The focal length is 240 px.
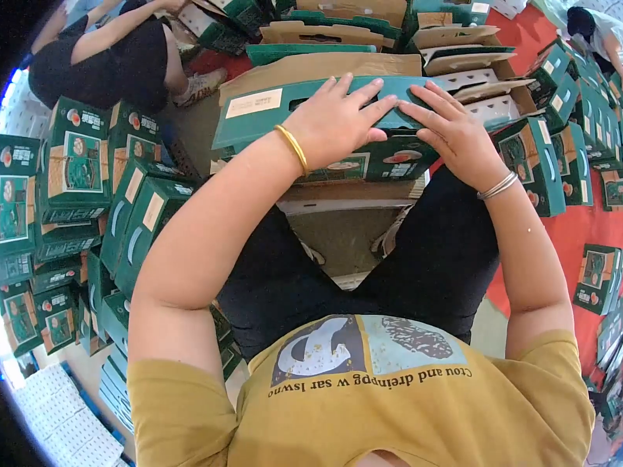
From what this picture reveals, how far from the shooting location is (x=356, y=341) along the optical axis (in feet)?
0.733

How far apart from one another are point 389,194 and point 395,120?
0.828 ft

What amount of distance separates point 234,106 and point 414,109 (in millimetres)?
240

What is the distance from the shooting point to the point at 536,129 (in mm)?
437

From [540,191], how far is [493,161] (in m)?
0.553

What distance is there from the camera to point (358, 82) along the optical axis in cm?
27.2

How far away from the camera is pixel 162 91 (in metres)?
0.679

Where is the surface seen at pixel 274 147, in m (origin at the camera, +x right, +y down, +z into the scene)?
(-0.037, -0.083, 0.221)

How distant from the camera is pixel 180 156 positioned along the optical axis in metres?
0.788

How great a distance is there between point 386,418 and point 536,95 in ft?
3.612

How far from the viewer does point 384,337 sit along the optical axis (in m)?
0.220

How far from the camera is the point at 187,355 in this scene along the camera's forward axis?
17.2 centimetres

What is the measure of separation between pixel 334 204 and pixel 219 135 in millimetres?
292

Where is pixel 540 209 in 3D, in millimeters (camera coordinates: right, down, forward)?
(693, -80, 482)

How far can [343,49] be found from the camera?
1.402 feet

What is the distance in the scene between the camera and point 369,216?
74.8cm

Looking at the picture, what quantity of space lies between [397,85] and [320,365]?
370mm

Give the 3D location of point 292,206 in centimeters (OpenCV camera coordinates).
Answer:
(-4.1, -5.6, 50.9)
